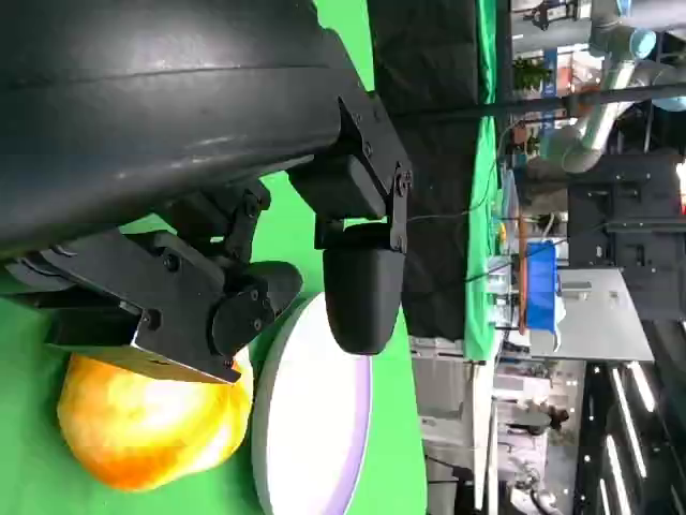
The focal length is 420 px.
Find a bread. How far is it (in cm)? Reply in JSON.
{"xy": [138, 428], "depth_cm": 15.4}
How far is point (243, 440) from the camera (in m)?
0.272
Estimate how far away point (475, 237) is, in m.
1.010
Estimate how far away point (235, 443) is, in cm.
19.4
